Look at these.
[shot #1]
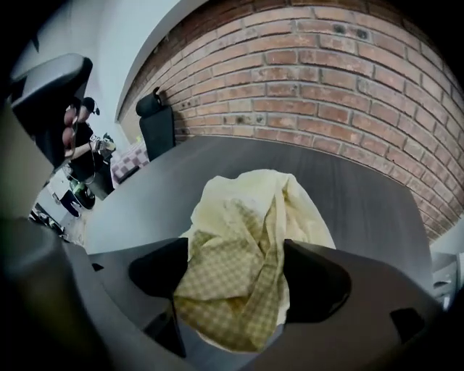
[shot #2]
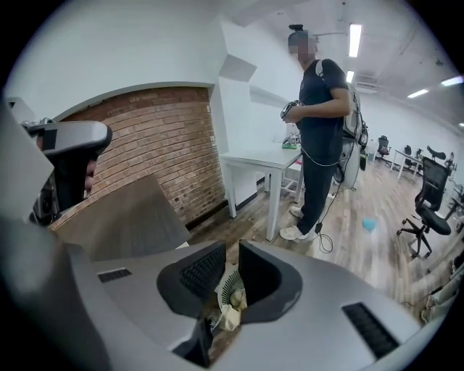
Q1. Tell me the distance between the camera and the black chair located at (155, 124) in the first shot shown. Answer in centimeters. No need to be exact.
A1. 64 centimetres.

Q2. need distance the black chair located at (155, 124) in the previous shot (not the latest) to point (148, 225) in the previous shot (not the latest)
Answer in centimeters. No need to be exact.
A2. 77 centimetres.

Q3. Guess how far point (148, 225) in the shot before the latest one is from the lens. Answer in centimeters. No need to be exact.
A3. 22 centimetres.

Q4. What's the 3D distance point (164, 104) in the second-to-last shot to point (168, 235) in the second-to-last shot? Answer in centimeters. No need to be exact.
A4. 93 centimetres.

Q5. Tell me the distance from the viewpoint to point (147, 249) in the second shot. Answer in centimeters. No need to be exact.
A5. 23 centimetres.

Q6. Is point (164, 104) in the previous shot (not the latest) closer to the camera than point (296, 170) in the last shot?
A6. Yes.

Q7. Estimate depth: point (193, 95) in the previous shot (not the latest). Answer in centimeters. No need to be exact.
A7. 48 centimetres.

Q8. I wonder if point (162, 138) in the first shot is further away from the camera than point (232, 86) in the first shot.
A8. Yes.

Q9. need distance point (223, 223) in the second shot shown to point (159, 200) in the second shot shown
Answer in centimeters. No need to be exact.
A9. 91 centimetres.

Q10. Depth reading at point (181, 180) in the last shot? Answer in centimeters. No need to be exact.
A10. 98 centimetres.

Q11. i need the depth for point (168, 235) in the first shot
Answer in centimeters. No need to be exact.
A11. 20 centimetres.

